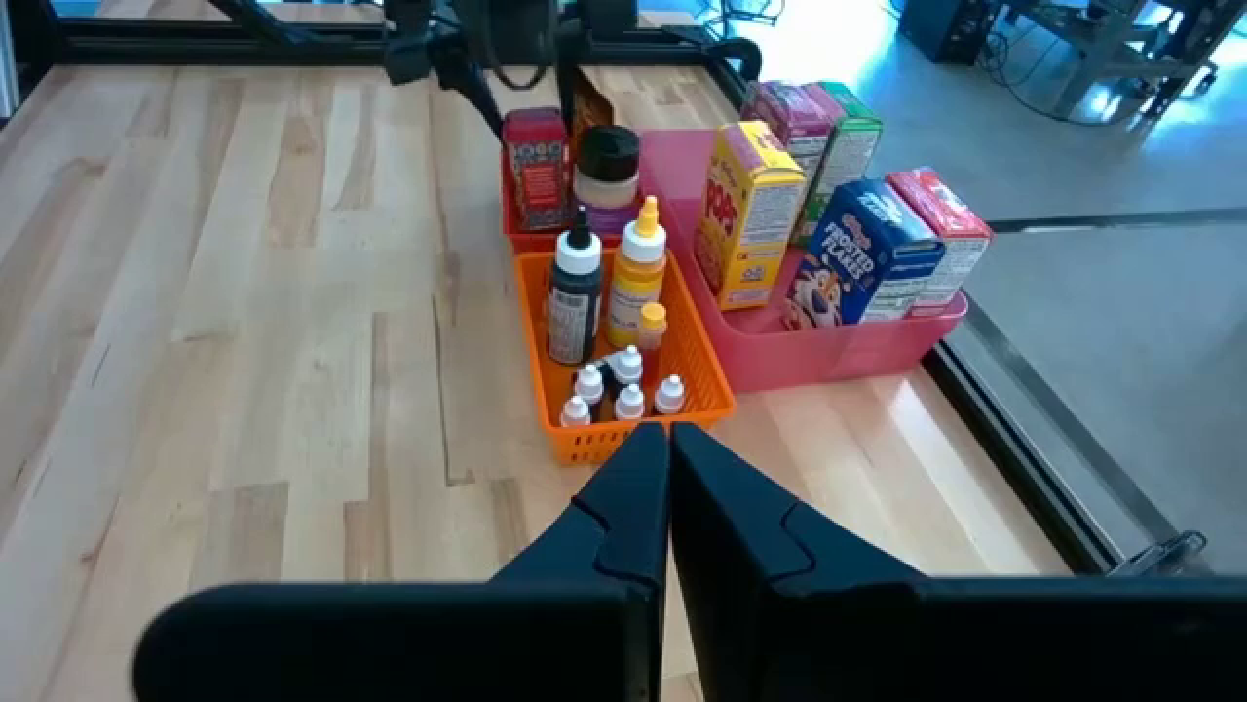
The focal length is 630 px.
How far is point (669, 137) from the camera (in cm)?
55.7
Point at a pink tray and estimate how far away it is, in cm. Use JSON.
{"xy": [772, 357], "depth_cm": 42.2}
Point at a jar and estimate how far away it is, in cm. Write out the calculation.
Location: (608, 158)
Endpoints: (604, 233), (608, 128)
Size in pixels = √((608 − 604)² + (233 − 128)²) = 105 px
Physical size ≈ 7.4 cm
Depth = focal length × physical size / size in pixels = 630 × 7.4 / 105 = 44.4 cm
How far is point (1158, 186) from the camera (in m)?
2.565
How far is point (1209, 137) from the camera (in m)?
2.923
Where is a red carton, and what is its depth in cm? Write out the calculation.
Location: (955, 223)
Endpoints: (934, 172), (954, 297)
Size in pixels = √((954 − 934)² + (297 − 172)²) = 127 px
Physical size ≈ 8.8 cm
Depth = focal length × physical size / size in pixels = 630 × 8.8 / 127 = 43.7 cm
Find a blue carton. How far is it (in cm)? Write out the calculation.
Location: (877, 250)
Endpoints: (837, 324), (899, 200)
Size in pixels = √((899 − 837)² + (324 − 200)²) = 139 px
Physical size ≈ 8.8 cm
Depth = focal length × physical size / size in pixels = 630 × 8.8 / 139 = 39.9 cm
